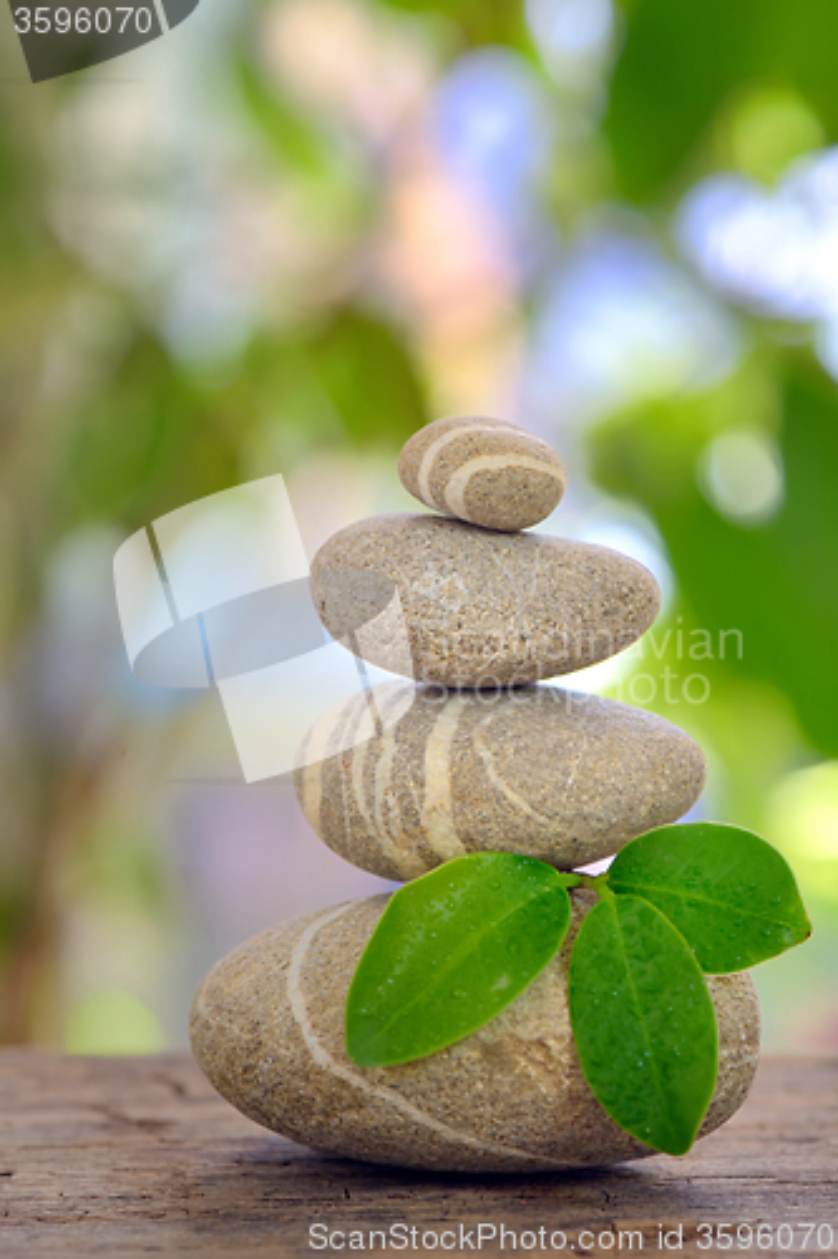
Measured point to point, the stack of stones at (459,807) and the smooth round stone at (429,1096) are 5.1 cm apart.
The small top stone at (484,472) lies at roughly 32.5 cm from the camera.
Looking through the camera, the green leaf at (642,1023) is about 29.5 cm away.
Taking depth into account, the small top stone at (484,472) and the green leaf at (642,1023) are 10.3 cm apart.
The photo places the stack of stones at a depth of 31.7 cm.
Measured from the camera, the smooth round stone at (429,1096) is 30.5 cm away.
